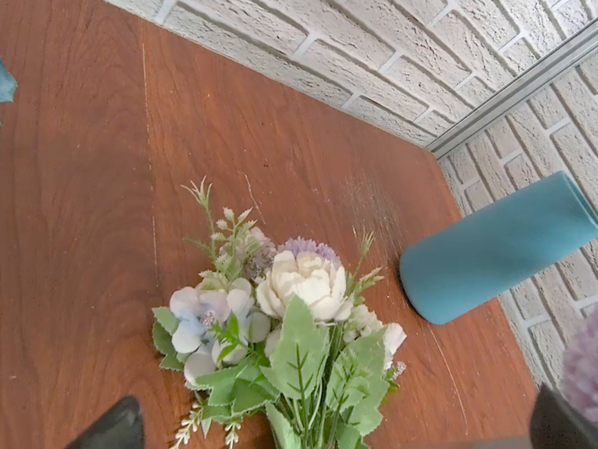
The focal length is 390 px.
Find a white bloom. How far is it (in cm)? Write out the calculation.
Pixel: (308, 278)
Edge pixels: (261, 282), (345, 289)
Apparent span = √((345 - 261)² + (289 - 282)²) = 84 px
True span ≈ 5.1 cm
Depth = focal length × true span / apparent span = 390 × 5.1 / 84 = 23.7 cm
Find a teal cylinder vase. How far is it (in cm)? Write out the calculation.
Pixel: (534, 226)
Edge pixels: (406, 296), (586, 200)
Apparent span = √((586 - 406)² + (296 - 200)²) = 204 px
True span ≈ 21.6 cm
Depth = focal length × true span / apparent span = 390 × 21.6 / 204 = 41.3 cm
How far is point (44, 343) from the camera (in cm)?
21.8
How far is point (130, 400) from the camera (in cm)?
9.1
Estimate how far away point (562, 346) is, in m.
0.664
